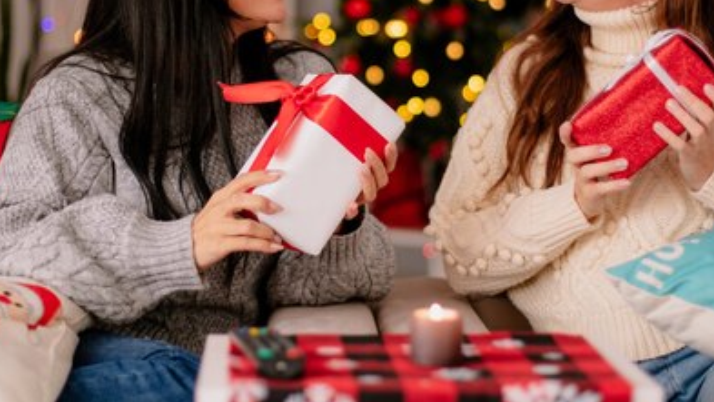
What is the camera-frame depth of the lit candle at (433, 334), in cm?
131.5
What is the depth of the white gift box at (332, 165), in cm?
170.8
